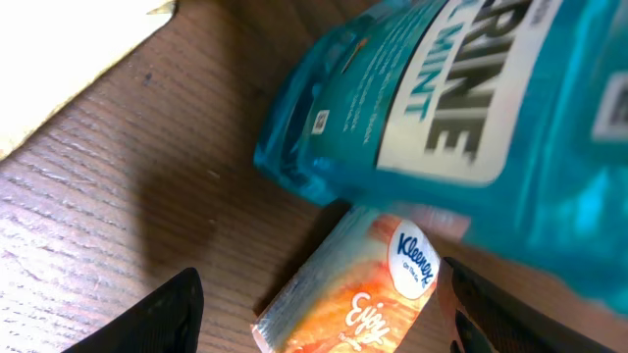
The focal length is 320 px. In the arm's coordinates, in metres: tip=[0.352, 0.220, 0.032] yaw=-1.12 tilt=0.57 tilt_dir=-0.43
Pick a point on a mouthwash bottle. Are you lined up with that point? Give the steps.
Mouthwash bottle: at (442, 109)
Going straight down, the gripper lands at: (265, 251)
Gap right in the picture ~ 0.011 m
Gap up in the picture ~ 0.050 m
Picture right, in the arm's axes = (cos(yaw), sin(yaw)) = (cos(-1.12), sin(-1.12)) = (0.436, -0.900)
Picture up, in the arm's axes = (-sin(yaw), cos(yaw)) = (0.900, 0.436)
Move = gap right * picture right + gap up * picture up = 0.011 * (0.436, -0.900) + 0.050 * (0.900, 0.436) = (0.050, 0.012) m
Goal = tip + move = (0.352, 0.220) + (0.050, 0.012) = (0.402, 0.232) m
Length of the move = sqrt(0.050**2 + 0.012**2) = 0.051 m
Lined up (within 0.02 m)? 0.051 >= 0.02, so no
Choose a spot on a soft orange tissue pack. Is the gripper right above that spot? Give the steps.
Soft orange tissue pack: at (363, 285)
Going straight down, the gripper lands at: (265, 251)
Gap right in the picture ~ 0.028 m
Gap up in the picture ~ -0.009 m
Picture right, in the arm's axes = (cos(yaw), sin(yaw)) = (cos(-1.12), sin(-1.12)) = (0.436, -0.900)
Picture up, in the arm's axes = (-sin(yaw), cos(yaw)) = (0.900, 0.436)
Move = gap right * picture right + gap up * picture up = 0.028 * (0.436, -0.900) + (-0.009) * (0.900, 0.436) = (0.004, -0.029) m
Goal = tip + move = (0.352, 0.220) + (0.004, -0.029) = (0.356, 0.191) m
Length of the move = sqrt(0.004**2 + (-0.029)**2) = 0.029 m
Lined up (within 0.02 m)? 0.029 >= 0.02, so no
